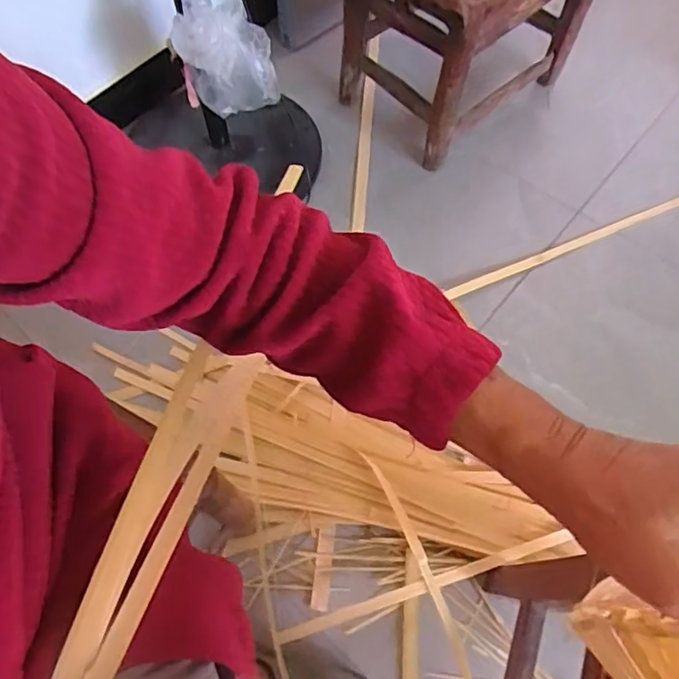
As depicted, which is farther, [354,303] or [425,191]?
[425,191]

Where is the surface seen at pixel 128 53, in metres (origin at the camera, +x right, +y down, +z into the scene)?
(-0.399, -0.541, 1.033)

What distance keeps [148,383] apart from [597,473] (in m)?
0.764

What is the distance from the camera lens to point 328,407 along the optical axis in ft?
2.840

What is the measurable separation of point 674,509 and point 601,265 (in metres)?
0.814

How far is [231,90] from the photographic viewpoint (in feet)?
2.860

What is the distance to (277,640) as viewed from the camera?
2.275ft

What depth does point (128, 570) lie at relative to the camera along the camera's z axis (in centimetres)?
30.4

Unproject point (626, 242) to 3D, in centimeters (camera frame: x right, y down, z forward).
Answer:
(48.1, -16.4, 98.1)

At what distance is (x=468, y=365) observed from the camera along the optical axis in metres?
0.278

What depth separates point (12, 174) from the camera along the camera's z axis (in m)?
0.197

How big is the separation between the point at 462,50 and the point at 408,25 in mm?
137

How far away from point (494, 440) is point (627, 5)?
1.432 m

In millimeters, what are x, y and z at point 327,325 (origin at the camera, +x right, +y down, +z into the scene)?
(-7, -8, 303)

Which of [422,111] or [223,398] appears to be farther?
[422,111]

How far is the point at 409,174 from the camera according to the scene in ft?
3.483

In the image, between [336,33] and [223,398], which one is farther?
[336,33]

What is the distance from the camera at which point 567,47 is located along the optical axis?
109.8 cm

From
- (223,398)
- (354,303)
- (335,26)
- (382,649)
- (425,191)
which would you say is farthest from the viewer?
(335,26)

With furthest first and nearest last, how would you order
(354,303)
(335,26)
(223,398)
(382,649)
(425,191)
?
1. (335,26)
2. (425,191)
3. (223,398)
4. (382,649)
5. (354,303)

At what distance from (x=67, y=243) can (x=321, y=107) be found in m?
1.042

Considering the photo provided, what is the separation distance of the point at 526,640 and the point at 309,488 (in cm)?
32.7

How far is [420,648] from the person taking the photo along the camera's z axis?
72.2cm
